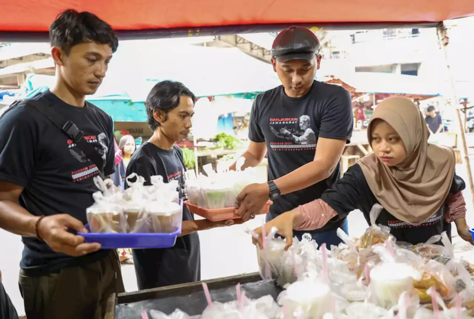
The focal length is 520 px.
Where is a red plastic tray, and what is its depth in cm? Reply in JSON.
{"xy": [221, 212], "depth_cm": 164.1}
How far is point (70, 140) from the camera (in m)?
1.56
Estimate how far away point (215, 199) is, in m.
1.67
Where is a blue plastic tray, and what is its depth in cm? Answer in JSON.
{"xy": [132, 239], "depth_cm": 141.5}
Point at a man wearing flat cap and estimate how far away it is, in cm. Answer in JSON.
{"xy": [296, 134], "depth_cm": 202.9}
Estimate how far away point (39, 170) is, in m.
1.53
